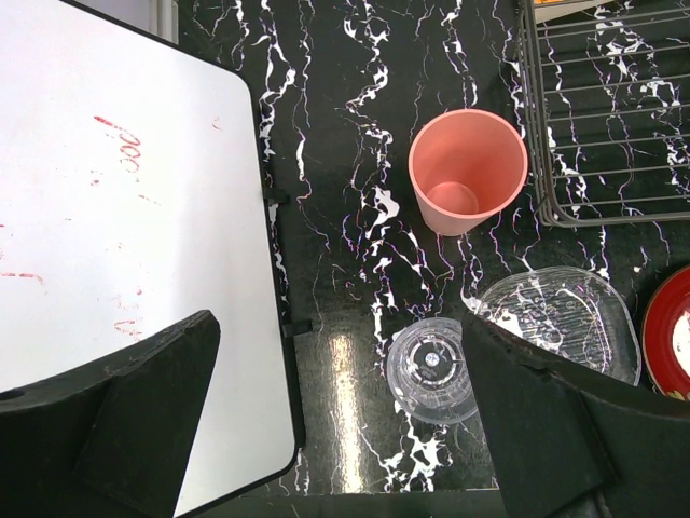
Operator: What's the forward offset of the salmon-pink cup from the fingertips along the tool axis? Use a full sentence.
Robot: The remaining forward travel before the fingers are even with the salmon-pink cup is 24.1 cm.
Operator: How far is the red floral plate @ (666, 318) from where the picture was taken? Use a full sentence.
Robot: From the viewpoint of this photo, the red floral plate is 37.6 cm away.
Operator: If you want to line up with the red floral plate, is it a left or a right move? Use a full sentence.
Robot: To reach the red floral plate, the hand has to go right.
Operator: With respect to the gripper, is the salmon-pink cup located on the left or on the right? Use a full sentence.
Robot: To center on the salmon-pink cup, the arm must translate right.
